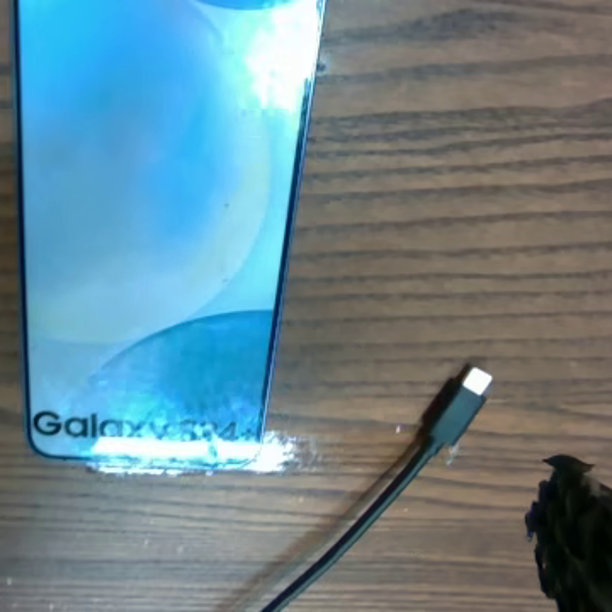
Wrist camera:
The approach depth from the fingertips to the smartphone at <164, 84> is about 0.08 m.
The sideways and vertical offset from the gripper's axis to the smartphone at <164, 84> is 0.02 m to the left and 0.06 m up.
